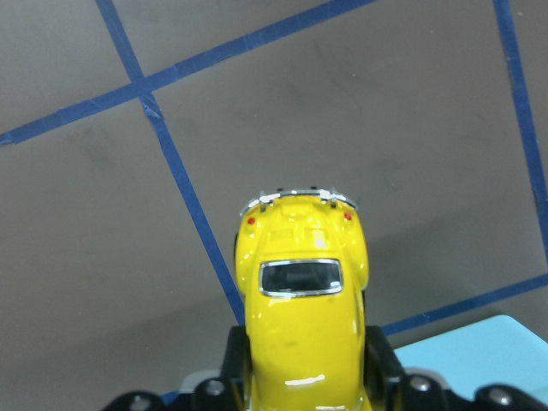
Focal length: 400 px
In terms of distance to the camera, between point (288, 372) and point (228, 187) the larger belongs to point (228, 187).
Seen from the camera, point (223, 284) lies at a depth of 30.9 cm.
The camera is separated from point (348, 211) by 15.1 cm.
In camera coordinates, point (374, 60) has a depth of 26.3 cm.
A string stretched from point (228, 187) to point (288, 372) would measure 18.3 cm.
The camera is separated from point (286, 182) by 28.6 cm.
Along the camera's viewing axis, point (362, 308) is 13.8 cm out.
